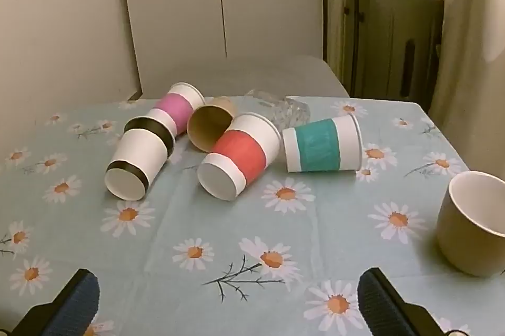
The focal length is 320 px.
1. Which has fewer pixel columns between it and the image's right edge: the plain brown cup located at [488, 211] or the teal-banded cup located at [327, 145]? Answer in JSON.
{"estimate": "the plain brown cup"}
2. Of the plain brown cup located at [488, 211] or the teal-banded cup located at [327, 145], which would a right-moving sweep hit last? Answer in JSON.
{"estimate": "the plain brown cup"}
